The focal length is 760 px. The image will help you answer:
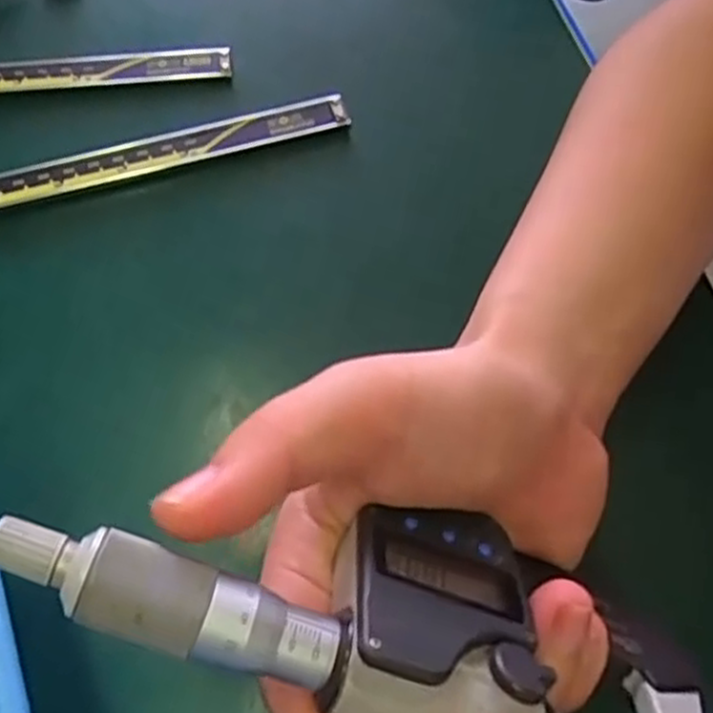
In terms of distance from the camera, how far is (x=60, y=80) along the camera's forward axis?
1.014 feet

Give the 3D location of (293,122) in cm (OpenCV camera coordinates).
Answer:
(-2.6, -9.8, 30.6)

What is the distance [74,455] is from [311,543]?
11.4cm

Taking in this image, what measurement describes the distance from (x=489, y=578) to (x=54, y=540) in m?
0.098

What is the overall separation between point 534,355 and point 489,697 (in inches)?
3.18

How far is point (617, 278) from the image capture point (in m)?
0.226

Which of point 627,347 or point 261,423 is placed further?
point 627,347

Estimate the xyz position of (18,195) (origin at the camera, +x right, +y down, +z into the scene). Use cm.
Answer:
(-13.4, -6.4, 28.7)

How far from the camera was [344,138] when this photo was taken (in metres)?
0.315

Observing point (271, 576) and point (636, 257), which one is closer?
point (271, 576)

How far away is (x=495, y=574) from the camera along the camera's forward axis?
0.623ft

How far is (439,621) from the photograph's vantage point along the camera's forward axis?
6.65 inches

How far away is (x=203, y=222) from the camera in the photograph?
0.957ft

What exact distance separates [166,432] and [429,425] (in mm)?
130

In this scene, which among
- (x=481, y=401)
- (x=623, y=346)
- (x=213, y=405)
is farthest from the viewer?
(x=213, y=405)

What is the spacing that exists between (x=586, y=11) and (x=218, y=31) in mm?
1107

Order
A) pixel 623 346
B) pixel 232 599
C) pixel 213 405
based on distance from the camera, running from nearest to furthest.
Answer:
1. pixel 232 599
2. pixel 623 346
3. pixel 213 405

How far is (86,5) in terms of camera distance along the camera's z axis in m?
0.341

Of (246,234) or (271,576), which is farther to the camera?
(246,234)

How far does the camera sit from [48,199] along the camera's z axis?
28.7 cm

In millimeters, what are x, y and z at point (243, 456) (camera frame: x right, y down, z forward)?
(-24, 21, 166)

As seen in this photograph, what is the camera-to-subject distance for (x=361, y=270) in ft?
1.014

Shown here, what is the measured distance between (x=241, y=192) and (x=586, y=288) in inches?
5.66
